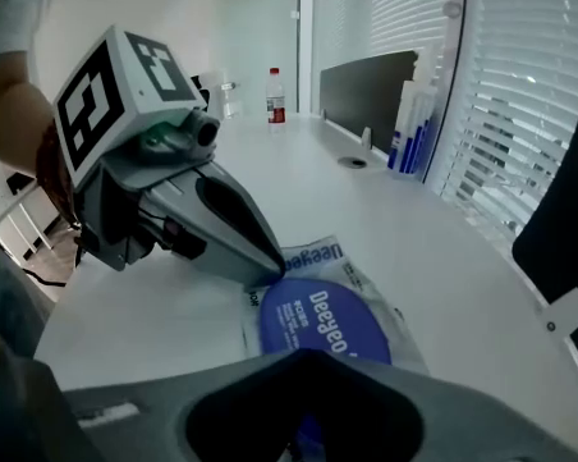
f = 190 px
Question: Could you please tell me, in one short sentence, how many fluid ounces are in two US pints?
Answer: There are 32 US fluid ounces in two US pints.

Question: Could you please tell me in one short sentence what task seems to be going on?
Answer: A gripper seems to be handling a plastic packet with a blue item inside on the table.

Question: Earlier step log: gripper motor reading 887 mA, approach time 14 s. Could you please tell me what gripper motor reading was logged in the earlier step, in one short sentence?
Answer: The gripper motor reading was 887 mA.

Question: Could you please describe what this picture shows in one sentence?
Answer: A gripper with black-and-white square markers reaches down to a clear printed packet holding a rounded blue item on a white table, with a red-capped bottle and window blinds in the background.

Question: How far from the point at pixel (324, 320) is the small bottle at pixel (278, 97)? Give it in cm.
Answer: 72.7 cm

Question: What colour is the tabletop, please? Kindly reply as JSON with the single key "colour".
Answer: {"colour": "white"}

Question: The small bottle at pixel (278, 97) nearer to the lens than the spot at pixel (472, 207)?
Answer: no

